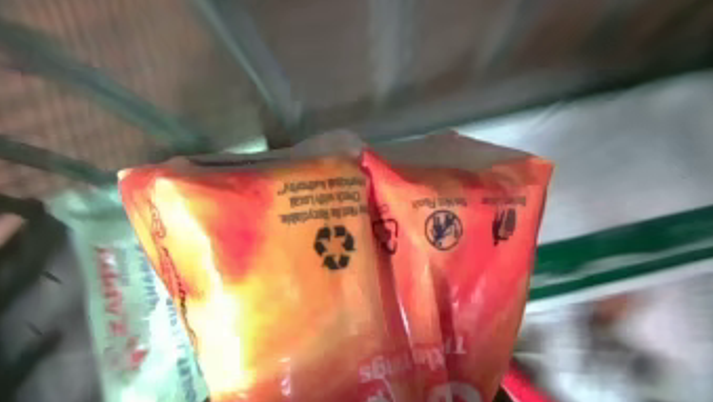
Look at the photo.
<question>How far into the scene is point (697,95), counting from the camera? (in m)</question>
<answer>0.259 m.</answer>
<question>At what distance from the camera does point (259,22) appear? (in m)</question>
<answer>0.140 m.</answer>
<question>Can you tell if point (617,306) is more than 0.1 m away from the camera?</question>
<answer>Yes.</answer>
<question>What depth would a depth sensor at the camera report for point (669,270)? (in m)</question>
<answer>0.257 m.</answer>
<question>How far back from the lens is point (175,335)? (in m)</question>
<answer>0.237 m.</answer>
<question>Estimate the camera's range to point (627,266). (in m)</question>
<answer>0.257 m.</answer>
